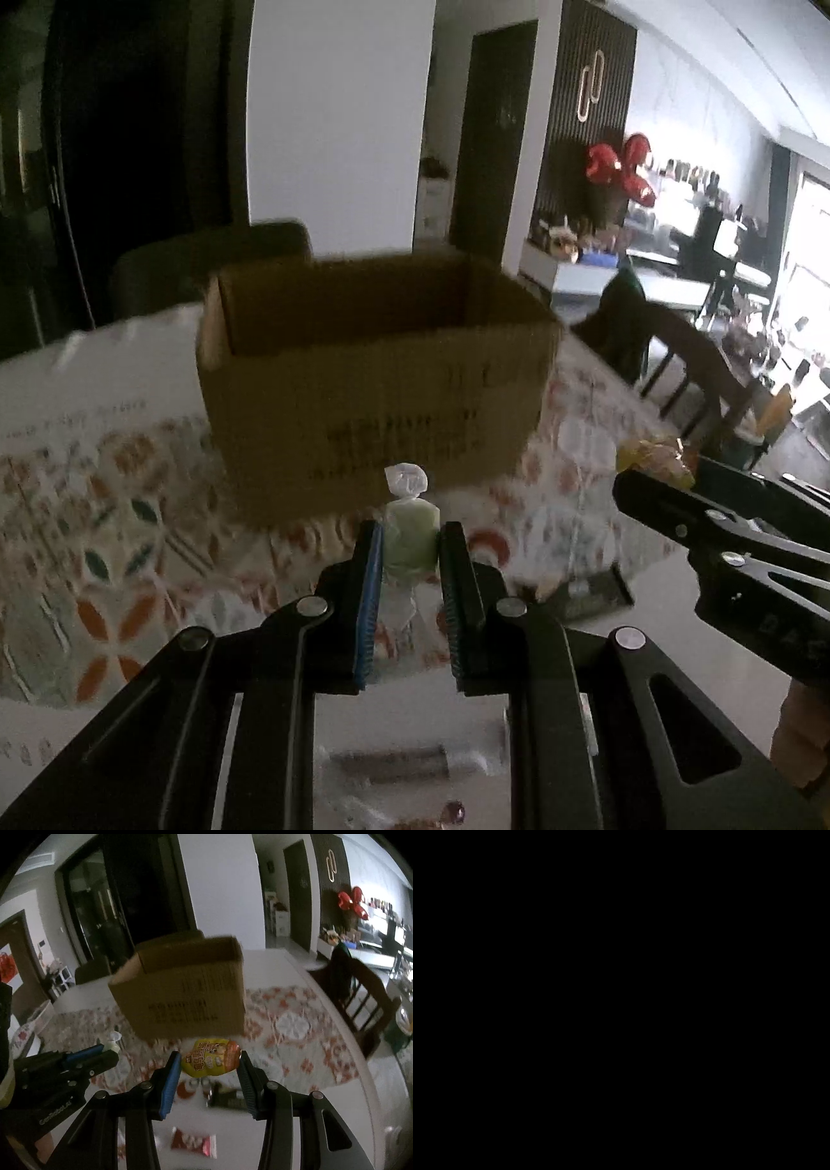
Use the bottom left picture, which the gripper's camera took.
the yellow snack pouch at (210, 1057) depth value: 0.109 m
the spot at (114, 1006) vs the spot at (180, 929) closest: the spot at (114, 1006)
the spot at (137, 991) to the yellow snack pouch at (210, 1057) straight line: 0.185 m
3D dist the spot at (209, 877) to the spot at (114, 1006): 1.190 m
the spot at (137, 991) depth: 0.237 m
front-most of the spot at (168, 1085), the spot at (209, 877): the spot at (168, 1085)
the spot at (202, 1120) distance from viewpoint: 0.189 m
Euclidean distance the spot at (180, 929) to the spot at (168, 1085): 1.556 m
